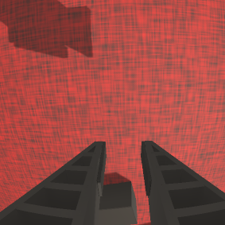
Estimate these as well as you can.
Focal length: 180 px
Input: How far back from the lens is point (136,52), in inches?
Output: Maybe 7.0 inches.
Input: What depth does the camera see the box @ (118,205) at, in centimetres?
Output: It's about 20.4 centimetres away.
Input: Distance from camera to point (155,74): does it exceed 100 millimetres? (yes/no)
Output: Yes
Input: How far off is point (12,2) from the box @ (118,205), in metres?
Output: They're about 0.270 metres apart.
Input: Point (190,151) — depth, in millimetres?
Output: Estimated at 217 millimetres.
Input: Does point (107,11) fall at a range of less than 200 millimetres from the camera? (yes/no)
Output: Yes
